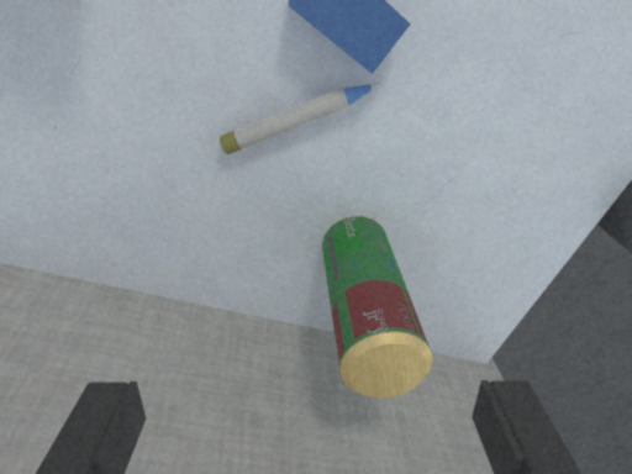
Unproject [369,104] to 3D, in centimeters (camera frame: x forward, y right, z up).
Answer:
(29.8, 3.7, 9.0)

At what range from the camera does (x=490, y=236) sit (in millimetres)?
365

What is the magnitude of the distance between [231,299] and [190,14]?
223mm

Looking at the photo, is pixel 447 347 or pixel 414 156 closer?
pixel 414 156

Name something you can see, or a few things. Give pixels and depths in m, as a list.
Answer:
- block (356, 26): 0.247 m
- marker (293, 117): 0.286 m
- can (372, 311): 0.250 m

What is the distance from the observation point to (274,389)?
33.5cm

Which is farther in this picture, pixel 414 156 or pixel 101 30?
pixel 414 156

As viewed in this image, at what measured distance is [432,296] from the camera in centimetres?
39.7

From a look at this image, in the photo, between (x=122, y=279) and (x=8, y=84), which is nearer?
(x=8, y=84)

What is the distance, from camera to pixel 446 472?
32.6 cm

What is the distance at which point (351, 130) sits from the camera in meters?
0.307

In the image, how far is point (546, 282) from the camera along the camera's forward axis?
0.397m

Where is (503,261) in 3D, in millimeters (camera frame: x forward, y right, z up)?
(380, 163, -21)

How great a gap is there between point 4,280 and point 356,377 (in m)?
0.277

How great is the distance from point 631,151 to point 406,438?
27.8cm

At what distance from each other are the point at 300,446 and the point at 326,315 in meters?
0.123

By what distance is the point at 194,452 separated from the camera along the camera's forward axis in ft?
0.899

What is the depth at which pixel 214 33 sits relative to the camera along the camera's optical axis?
268 millimetres
